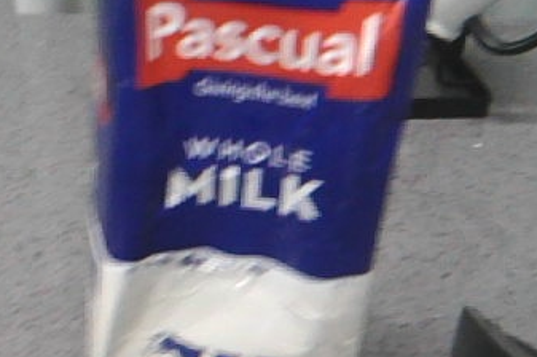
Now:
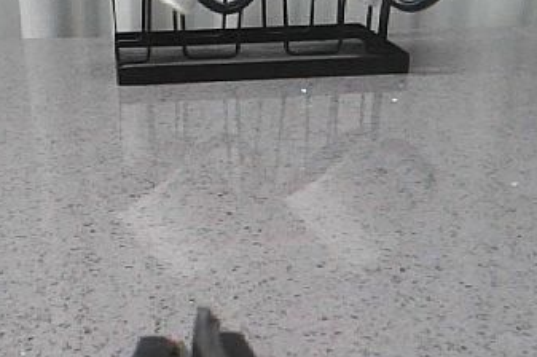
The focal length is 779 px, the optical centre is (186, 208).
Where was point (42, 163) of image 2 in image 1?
[24, 300]
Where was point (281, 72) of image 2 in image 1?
hidden
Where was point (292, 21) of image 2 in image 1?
out of view
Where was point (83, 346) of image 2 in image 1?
out of view
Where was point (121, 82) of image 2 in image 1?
hidden
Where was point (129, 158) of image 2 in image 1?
hidden
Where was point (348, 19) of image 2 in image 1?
out of view
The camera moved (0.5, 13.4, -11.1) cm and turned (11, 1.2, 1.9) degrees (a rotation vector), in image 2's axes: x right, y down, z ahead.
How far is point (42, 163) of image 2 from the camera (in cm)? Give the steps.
Match in image 1: (24, 300)
Lens distortion: small
With the camera's turn undone = (24, 300) rotated by (-11, -1.2, -1.9) degrees = (5, 464)
Parallax in y = 464 - 163 = 301 px
Pixels from centre = 464 - 208 = 256 px
Depth = (focal length * move down - pixels from centre * move ahead) / parallax = (779 * 13.4 - 256 * (-11.1)) / 301 = (10438.6 - (-2841.6)) / 301 = 13280.2 / 301 = 44.1 cm
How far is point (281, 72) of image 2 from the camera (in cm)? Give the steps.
Match in image 1: hidden, so can't triangulate
Estimated depth: about 59.6 cm
